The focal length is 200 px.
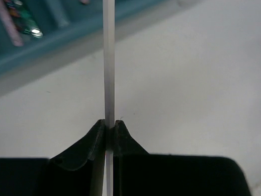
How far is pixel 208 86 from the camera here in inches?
16.07

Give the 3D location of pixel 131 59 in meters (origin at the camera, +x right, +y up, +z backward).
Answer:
(0.001, 0.069, -0.357)

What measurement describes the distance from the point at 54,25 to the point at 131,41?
132mm

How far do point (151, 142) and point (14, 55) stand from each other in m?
0.277

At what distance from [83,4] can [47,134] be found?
0.223m

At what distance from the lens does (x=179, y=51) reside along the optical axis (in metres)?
0.382

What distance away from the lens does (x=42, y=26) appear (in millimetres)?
295

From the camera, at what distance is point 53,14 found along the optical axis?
268 millimetres

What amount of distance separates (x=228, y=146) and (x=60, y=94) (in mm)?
369

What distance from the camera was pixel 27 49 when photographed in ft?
0.737

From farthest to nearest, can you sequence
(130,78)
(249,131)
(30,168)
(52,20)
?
(249,131)
(130,78)
(52,20)
(30,168)

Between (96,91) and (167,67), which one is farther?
(167,67)

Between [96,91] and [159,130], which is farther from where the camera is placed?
[159,130]

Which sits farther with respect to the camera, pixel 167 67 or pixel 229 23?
pixel 229 23

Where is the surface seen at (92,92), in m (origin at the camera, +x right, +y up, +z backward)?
(-0.067, 0.010, -0.343)

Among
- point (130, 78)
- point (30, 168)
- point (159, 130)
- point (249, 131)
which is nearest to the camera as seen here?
point (30, 168)

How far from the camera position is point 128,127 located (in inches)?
14.52

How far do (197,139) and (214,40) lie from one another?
0.201 meters

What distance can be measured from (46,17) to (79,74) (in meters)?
0.102

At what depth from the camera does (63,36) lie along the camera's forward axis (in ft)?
0.773

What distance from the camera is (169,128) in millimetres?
393

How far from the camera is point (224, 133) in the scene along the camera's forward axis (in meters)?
0.433

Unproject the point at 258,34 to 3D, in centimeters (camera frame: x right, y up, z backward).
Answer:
(26.7, 13.1, -42.9)
